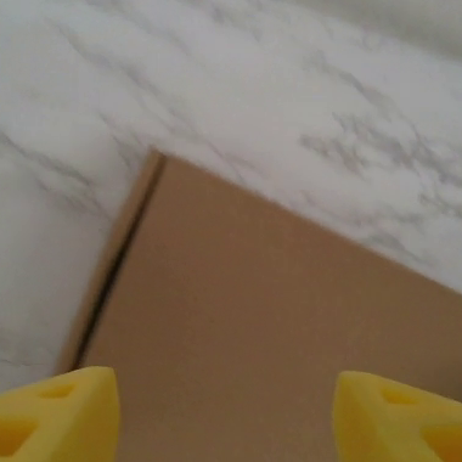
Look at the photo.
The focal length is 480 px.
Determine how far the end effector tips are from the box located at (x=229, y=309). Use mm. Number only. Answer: 134
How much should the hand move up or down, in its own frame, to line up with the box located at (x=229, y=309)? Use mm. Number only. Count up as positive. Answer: -67
